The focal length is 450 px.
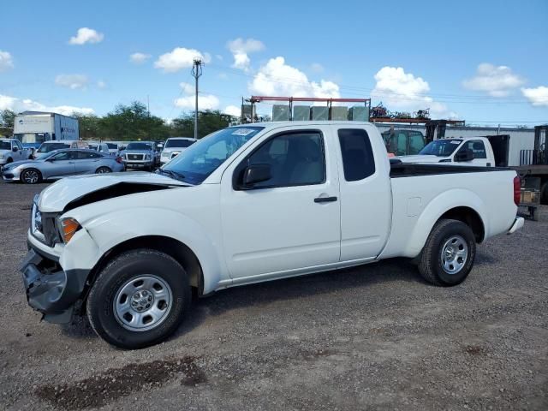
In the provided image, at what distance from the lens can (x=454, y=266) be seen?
5.22 meters

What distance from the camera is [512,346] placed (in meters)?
3.70

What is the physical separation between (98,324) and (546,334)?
379 centimetres

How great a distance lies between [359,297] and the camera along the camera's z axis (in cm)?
486

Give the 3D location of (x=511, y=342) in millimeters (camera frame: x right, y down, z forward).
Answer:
(2000, 1157, 3764)

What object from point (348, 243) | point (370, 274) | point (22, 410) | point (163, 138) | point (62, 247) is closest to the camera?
point (22, 410)

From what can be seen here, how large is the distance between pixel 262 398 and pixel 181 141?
798 inches

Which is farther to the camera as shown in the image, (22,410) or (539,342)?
(539,342)

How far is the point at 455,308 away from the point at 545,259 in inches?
110

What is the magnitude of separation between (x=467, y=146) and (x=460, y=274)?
857cm

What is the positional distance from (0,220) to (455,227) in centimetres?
866

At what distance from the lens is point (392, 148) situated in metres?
16.7

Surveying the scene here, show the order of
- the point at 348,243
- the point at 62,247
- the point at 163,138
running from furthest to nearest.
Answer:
1. the point at 163,138
2. the point at 348,243
3. the point at 62,247

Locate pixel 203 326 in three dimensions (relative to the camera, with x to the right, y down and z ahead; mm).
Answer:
(-641, 1100, 4059)

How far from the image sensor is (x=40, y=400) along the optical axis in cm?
291

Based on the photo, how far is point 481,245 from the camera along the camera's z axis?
7.39 metres

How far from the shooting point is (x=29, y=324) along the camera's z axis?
13.3 ft

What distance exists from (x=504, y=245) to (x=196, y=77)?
42932mm

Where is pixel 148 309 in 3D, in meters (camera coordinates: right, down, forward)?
(-1.02, 0.85, 3.65)

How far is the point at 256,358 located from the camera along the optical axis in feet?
11.4

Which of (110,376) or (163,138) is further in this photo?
(163,138)

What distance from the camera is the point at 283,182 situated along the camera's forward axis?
4.15 metres

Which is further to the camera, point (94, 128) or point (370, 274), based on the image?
point (94, 128)
